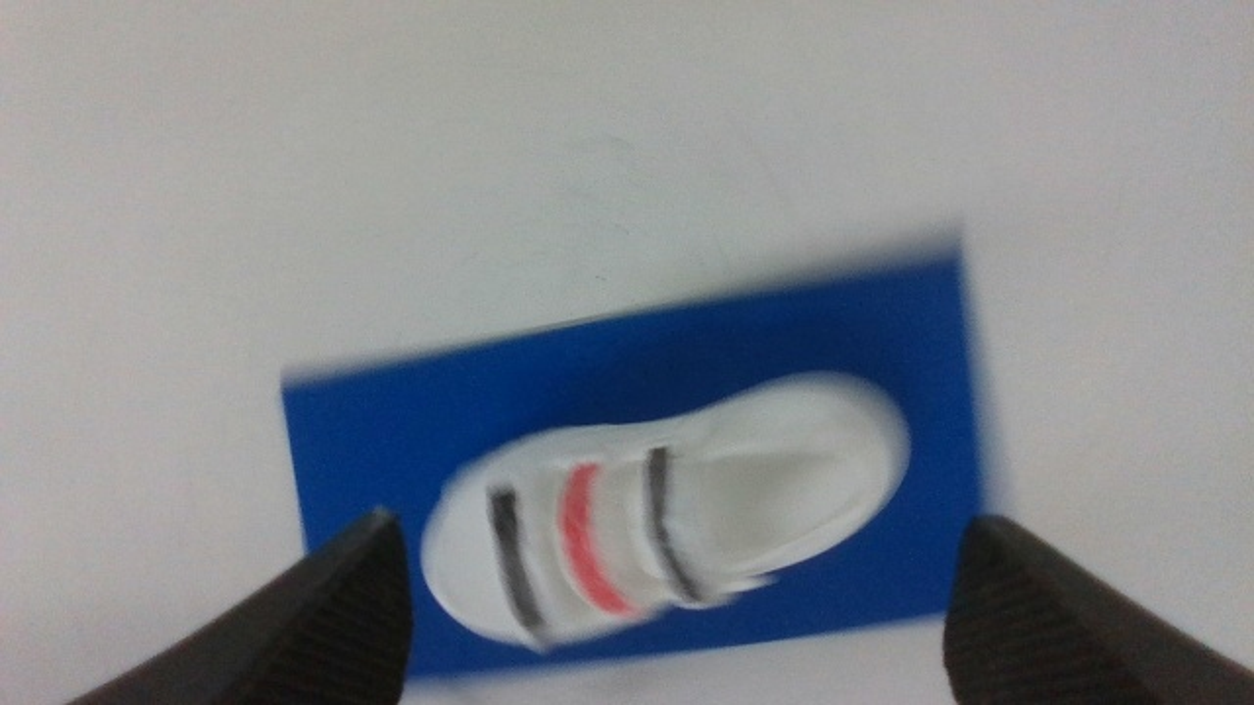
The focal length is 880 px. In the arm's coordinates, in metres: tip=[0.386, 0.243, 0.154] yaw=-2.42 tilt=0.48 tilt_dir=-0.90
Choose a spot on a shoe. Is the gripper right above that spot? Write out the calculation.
Shoe: at (667, 512)
Going straight down, the gripper lands at: (640, 537)
Offset right in the picture ≈ 0.006 m
Offset up in the picture ≈ 0.007 m
Picture right, in the arm's axes = (cos(yaw), sin(yaw)) = (cos(-2.42), sin(-2.42)) = (-0.751, -0.661)
Picture up, in the arm's axes = (-sin(yaw), cos(yaw)) = (0.661, -0.751)
Move = offset right × picture right + offset up × picture up = 0.006 × (-0.751, -0.661) + 0.007 × (0.661, -0.751) = (0.000, -0.009) m
Goal = tip + move = (0.386, 0.243) + (0.000, -0.009) = (0.386, 0.234) m
Length of the move = √(0.000² + (-0.009)²) = 0.009 m
Lined up (within 0.02 m)? 0.009 < 0.02, so yes
